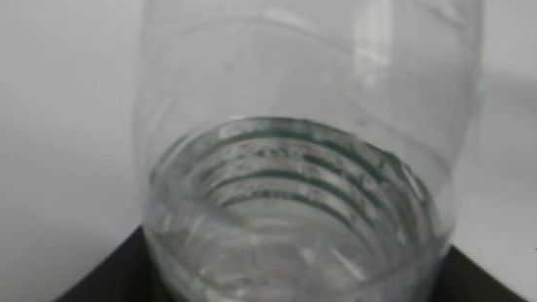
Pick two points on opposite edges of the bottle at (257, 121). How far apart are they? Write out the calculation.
Real size ≈ 18.1 cm
Opposite edges: (134, 121), (468, 121)
Size in the image = 468 − 134 = 334 px
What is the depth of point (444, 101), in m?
0.283
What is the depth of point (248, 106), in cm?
26.9
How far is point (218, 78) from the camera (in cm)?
29.1
